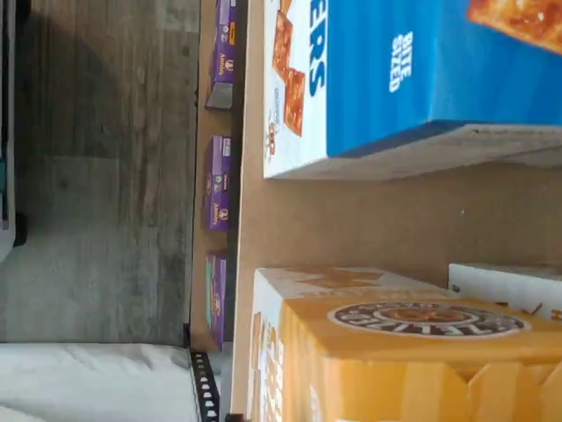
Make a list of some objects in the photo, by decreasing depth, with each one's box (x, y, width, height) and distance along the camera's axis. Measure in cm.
1. white fabric: [0, 345, 197, 77]; 93.1 cm
2. purple box: [206, 0, 29, 109]; 84.3 cm
3. purple box: [205, 252, 22, 99]; 81.7 cm
4. purple box: [204, 135, 27, 96]; 76.6 cm
5. white box: [449, 264, 113, 58]; 26.1 cm
6. blue cracker box: [263, 0, 299, 179]; 16.3 cm

